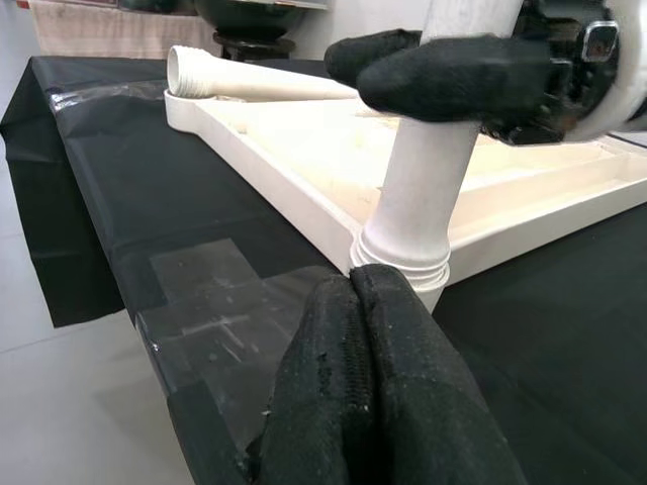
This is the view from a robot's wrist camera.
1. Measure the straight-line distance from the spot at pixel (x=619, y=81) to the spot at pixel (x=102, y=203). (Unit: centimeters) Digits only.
30.8
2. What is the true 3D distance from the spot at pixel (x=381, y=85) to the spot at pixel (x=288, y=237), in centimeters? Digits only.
16.4
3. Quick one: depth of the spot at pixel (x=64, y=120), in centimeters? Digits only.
41.6
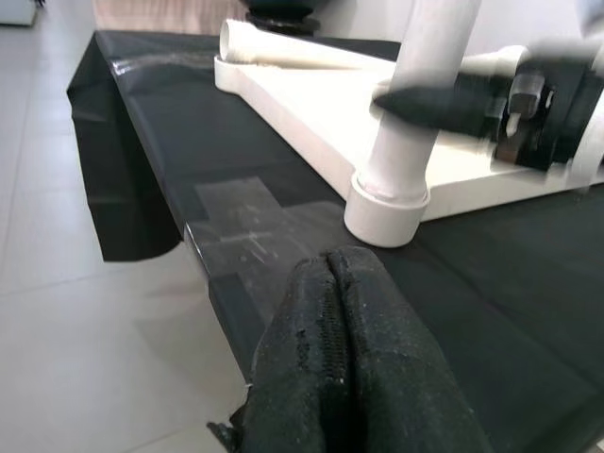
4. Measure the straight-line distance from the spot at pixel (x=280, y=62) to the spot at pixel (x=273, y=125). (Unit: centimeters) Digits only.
14.2
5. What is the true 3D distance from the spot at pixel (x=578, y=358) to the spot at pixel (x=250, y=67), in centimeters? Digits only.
42.2
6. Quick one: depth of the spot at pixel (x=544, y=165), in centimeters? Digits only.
19.3
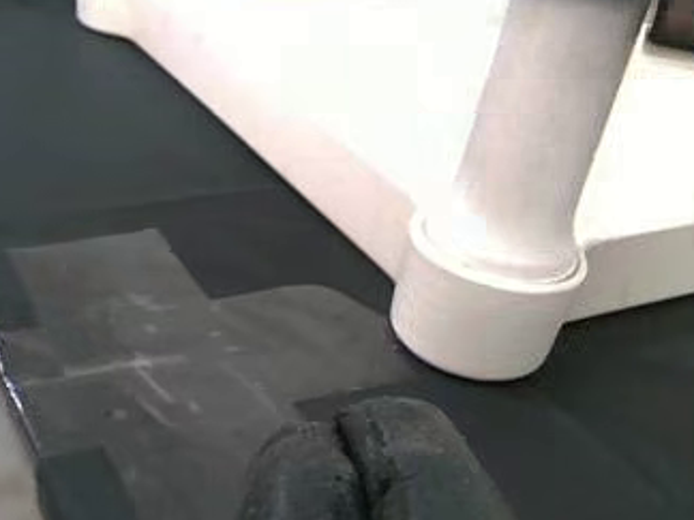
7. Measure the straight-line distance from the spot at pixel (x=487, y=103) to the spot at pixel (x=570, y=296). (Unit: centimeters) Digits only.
6.2
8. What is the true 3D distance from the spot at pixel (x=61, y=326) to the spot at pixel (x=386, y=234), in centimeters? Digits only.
11.7
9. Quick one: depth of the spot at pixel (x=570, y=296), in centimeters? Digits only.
25.9
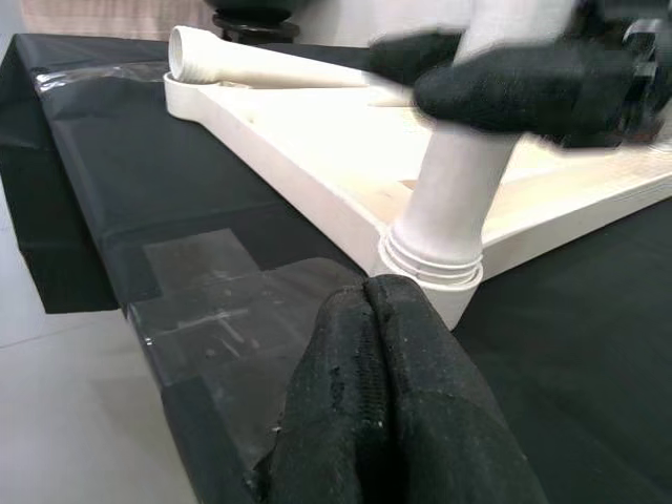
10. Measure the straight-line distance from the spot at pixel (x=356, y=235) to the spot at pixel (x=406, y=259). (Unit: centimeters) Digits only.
6.3
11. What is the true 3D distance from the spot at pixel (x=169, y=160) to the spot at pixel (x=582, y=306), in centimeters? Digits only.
32.1
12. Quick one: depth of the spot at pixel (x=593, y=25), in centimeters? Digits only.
14.2
